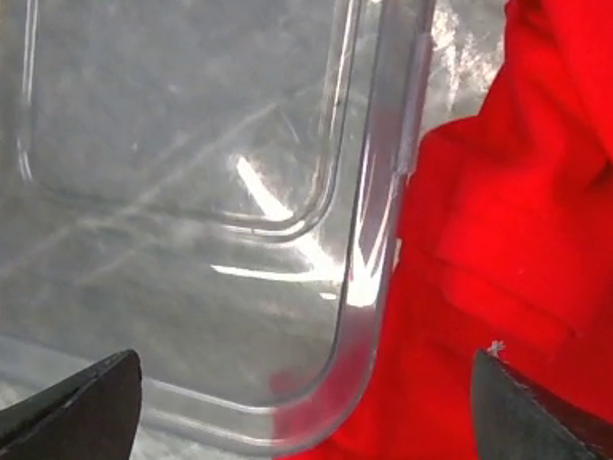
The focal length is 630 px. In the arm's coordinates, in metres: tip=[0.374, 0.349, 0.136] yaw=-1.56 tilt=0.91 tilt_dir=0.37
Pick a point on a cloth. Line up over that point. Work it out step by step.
Cloth: at (610, 230)
Where the gripper would land: (408, 331)
Error right in the picture ≈ 0.066 m
Error up in the picture ≈ 0.034 m
Picture right, in the arm's axes = (cos(yaw), sin(yaw)) = (cos(-1.56), sin(-1.56)) = (0.011, -1.000)
Picture up, in the arm's axes = (-sin(yaw), cos(yaw)) = (1.000, 0.011)
Move = error right × picture right + error up × picture up = 0.066 × (0.011, -1.000) + 0.034 × (1.000, 0.011) = (0.035, -0.066) m
Target = tip + move = (0.374, 0.349) + (0.035, -0.066) = (0.409, 0.283) m
Distance to move = √(0.035² + (-0.066)²) = 0.075 m
Lined up before the move (within 0.02 m)? 0.075 ≥ 0.02, so no
